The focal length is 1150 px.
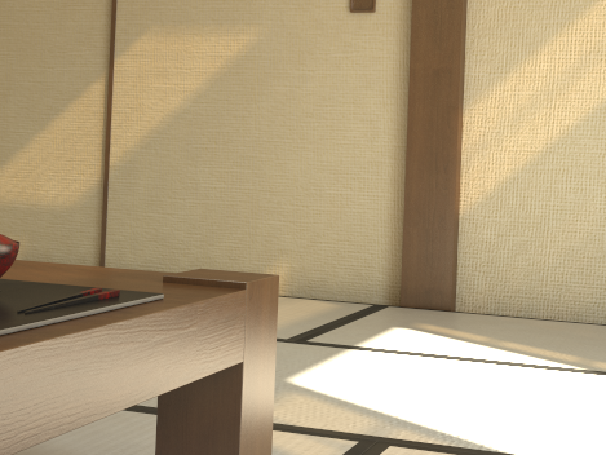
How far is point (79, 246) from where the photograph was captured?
189 inches

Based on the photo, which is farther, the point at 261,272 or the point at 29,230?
the point at 29,230

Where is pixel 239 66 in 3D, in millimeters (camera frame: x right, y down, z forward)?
(-251, -637, 4499)

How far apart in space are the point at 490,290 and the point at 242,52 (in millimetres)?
1328

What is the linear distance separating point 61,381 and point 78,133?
3.74m

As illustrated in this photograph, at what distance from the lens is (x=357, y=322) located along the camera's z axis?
3.77 metres

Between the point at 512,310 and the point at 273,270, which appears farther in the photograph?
the point at 273,270

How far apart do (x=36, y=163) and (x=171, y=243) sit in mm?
724

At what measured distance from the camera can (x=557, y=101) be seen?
4.10 metres

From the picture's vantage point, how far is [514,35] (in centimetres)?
414

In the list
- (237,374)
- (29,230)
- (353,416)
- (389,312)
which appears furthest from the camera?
(29,230)

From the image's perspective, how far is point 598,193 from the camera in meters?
4.07

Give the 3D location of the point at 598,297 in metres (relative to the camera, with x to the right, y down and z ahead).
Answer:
(1.04, 0.24, 4.09)

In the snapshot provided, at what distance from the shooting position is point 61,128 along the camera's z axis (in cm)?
480

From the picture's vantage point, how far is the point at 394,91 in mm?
4296

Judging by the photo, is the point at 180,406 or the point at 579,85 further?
the point at 579,85

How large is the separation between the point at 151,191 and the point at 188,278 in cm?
306

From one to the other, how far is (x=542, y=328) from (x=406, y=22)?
1.25m

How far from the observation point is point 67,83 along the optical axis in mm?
4786

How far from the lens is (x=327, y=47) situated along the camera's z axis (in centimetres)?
438

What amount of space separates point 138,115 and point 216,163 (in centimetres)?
40

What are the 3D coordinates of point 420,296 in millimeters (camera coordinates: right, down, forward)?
(427, 248, 4217)

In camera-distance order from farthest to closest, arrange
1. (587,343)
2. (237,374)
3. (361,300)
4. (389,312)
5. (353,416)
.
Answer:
(361,300) → (389,312) → (587,343) → (353,416) → (237,374)
